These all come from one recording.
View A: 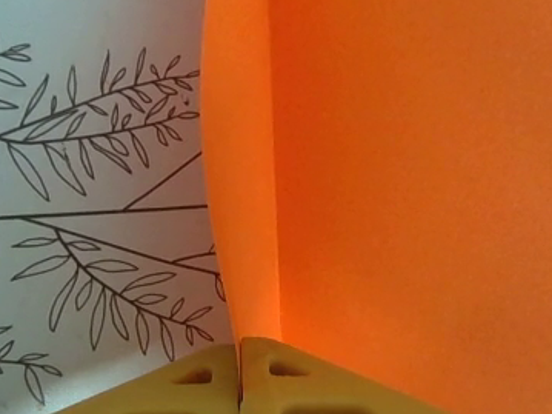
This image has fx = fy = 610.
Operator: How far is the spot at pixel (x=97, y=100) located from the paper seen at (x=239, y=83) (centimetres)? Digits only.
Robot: 2.3
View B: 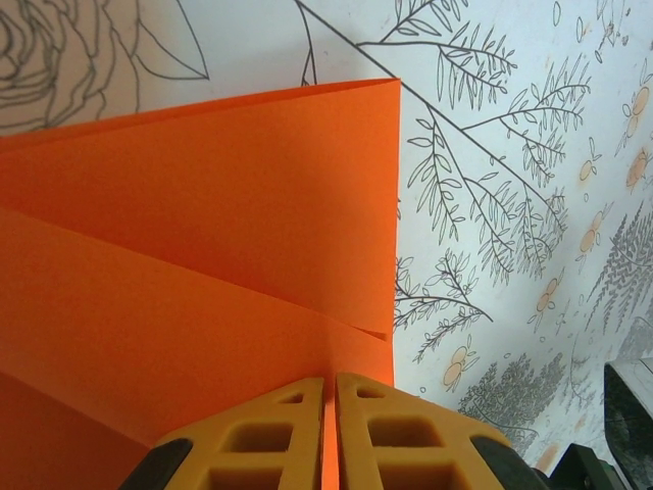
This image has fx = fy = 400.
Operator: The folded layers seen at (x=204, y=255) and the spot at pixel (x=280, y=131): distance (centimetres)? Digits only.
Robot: 2.4
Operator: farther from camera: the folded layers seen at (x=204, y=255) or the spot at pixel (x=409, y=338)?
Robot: spot at pixel (x=409, y=338)
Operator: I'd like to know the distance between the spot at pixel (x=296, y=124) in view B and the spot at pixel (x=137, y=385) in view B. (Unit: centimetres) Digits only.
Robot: 4.8
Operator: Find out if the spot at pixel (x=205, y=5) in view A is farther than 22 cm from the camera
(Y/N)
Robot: N.
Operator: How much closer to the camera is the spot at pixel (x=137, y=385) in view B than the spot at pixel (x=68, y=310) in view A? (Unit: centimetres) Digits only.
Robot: 3.4
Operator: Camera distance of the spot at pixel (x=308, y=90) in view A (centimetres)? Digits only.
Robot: 10.5
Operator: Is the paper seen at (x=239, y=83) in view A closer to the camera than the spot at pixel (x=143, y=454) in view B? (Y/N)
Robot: N.
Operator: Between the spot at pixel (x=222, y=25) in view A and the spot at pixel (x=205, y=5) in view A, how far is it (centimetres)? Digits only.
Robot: 0.4
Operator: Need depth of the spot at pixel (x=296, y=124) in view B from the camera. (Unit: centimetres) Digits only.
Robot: 6.7
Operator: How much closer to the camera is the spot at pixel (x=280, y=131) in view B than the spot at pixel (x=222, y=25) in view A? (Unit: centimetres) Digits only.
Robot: 2.7
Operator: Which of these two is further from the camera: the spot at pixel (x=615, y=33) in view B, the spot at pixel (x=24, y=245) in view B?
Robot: spot at pixel (x=615, y=33) in view B
